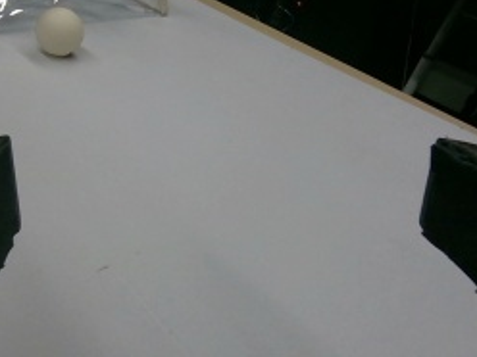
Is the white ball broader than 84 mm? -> no
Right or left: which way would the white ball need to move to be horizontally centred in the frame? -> right
